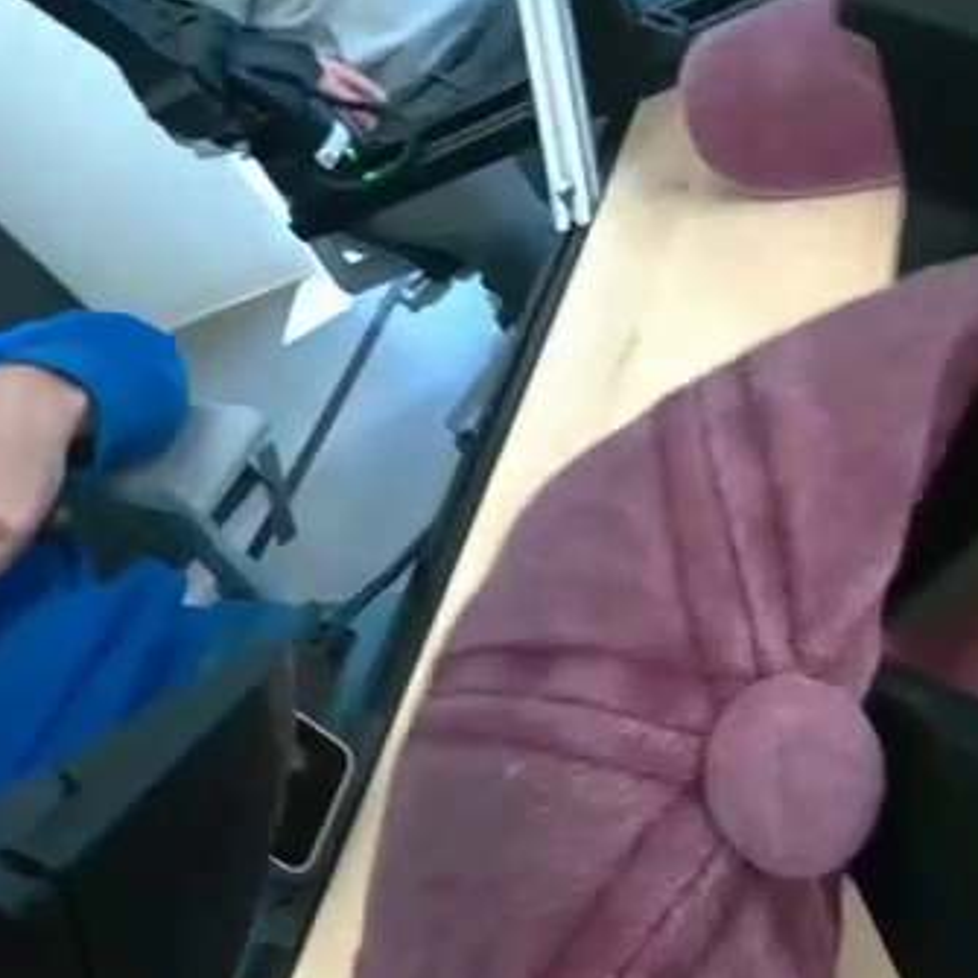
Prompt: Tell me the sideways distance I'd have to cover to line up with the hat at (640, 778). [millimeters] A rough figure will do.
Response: 5 to the right

